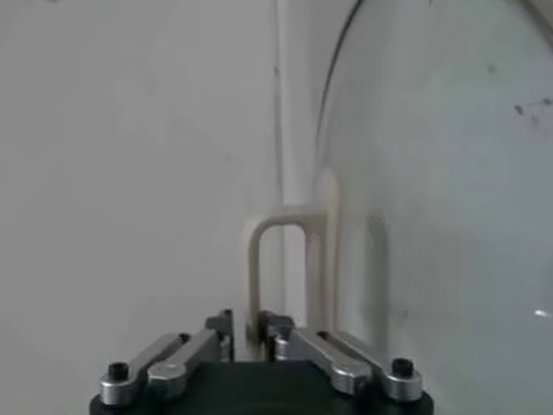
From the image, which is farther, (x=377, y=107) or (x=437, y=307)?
(x=377, y=107)

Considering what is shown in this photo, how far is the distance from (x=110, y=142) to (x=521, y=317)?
0.529 meters

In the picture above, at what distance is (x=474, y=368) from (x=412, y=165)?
88 mm

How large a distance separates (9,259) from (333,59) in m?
0.522

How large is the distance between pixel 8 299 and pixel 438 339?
0.609 meters

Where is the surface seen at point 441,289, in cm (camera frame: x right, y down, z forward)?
(6.8, 3.4, 18.8)

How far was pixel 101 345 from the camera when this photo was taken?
61.8cm

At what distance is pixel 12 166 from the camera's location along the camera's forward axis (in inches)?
21.44

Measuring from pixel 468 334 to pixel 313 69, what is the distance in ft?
0.891

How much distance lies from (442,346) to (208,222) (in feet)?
1.472

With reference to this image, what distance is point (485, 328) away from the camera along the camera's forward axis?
6.24 inches

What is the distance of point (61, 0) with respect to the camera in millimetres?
516

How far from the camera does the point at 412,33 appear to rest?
19.6 centimetres

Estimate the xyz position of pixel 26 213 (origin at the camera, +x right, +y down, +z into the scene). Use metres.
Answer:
(-0.349, 0.008, 0.561)

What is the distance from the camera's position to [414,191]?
0.205 metres

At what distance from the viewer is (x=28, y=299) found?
58.6 centimetres

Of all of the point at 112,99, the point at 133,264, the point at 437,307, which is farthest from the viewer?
the point at 133,264

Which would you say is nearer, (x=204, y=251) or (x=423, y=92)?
(x=423, y=92)

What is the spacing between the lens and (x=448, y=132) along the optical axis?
0.174 metres

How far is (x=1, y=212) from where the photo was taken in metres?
0.555

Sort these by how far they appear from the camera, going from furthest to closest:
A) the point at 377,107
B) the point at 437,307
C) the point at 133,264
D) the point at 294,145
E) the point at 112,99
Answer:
the point at 133,264 → the point at 112,99 → the point at 294,145 → the point at 377,107 → the point at 437,307

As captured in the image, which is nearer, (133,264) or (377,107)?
(377,107)

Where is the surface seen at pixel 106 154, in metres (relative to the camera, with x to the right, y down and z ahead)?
(-0.231, -0.072, 0.562)
